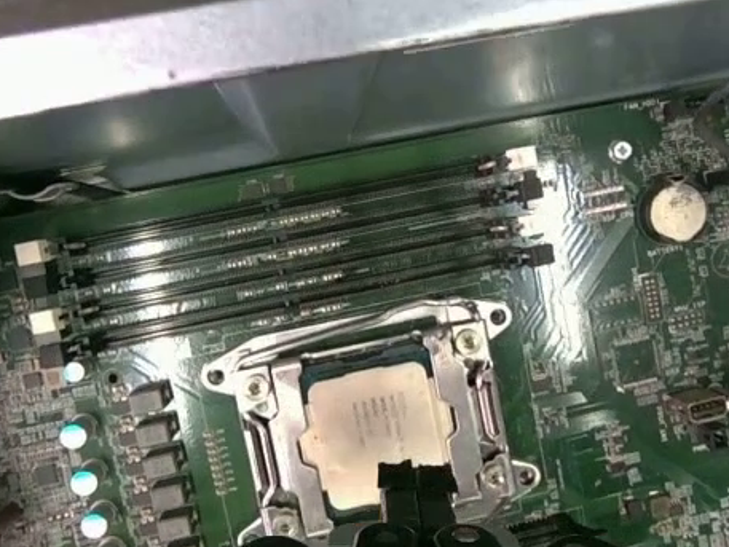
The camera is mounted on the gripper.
Query: Say the depth of the cpu at (366,431). In millimeters, please. Reply in plain English.
Result: The cpu at (366,431) sits 205 millimetres from the camera.
Query: Could you work out the distance between the green motherboard at (634,340) and the coin battery at (673,204)? In millimeters, please. Reply in plain English.
Result: The coin battery at (673,204) lies at a distance from the green motherboard at (634,340) of about 48 millimetres.
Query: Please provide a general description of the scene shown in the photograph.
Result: The photograph shows a green circuit board mounted beside a metal panel, with a row of long, dark slots crossing its upper portion. Below the slots, a square processor sits within a metal frame, and a round battery is visible towards the right. Dark gripper tips enter the view from the bottom edge.
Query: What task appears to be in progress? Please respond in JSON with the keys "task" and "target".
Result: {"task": "apparently installing, removing or inspecting a component", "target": "processor in its socket"}
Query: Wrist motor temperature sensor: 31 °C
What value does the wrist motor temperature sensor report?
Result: 31 °C
Query: Compute the norm of the vector from the spot at pixel (704,219) to the cpu at (366,431). In millimeters, please. Reply in plain English.
Result: Taking depth into account, the spot at pixel (704,219) and the cpu at (366,431) are 134 millimetres apart.
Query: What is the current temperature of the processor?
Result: The temperature of the processor cannot be determined from the photograph.
